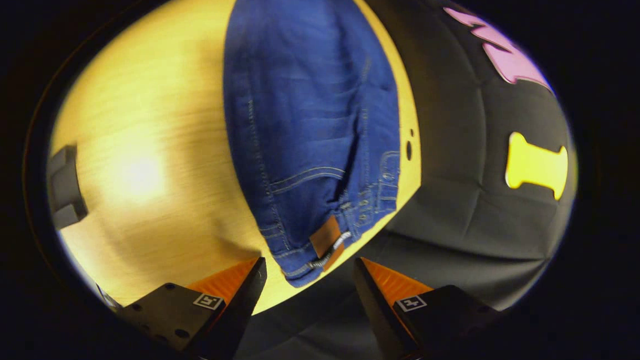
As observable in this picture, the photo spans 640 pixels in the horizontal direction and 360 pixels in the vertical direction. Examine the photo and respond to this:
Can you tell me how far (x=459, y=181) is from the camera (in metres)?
0.400

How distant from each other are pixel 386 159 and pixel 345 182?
0.128m

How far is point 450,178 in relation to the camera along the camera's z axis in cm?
42.5

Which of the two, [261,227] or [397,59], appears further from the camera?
[397,59]

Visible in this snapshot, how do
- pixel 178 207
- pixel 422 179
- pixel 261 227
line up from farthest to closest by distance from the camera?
pixel 422 179
pixel 261 227
pixel 178 207

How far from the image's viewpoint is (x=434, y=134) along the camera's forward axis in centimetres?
43.5

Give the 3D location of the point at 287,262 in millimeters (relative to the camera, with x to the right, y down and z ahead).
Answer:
(-35, 103, 172)

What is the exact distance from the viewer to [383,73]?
0.895 feet

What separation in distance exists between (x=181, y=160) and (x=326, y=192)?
0.149 m

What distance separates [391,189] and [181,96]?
349 millimetres

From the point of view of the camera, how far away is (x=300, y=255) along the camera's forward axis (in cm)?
18.1

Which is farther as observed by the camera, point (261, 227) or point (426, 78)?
point (426, 78)

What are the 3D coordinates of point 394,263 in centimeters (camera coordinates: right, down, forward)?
(30.6, 38.1, 59.9)

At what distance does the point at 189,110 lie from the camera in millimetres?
99

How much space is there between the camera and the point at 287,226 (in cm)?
16.8

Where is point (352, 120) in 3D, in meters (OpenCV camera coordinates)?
(0.042, -0.086, 0.213)

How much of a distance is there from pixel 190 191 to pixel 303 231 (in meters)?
0.120

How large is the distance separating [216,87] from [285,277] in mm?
235

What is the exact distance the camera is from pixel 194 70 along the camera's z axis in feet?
0.295

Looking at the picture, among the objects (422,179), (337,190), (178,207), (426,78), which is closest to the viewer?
(178,207)

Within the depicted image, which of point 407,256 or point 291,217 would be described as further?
point 407,256

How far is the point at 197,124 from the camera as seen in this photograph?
0.106 m

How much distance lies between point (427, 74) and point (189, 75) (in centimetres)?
57.4
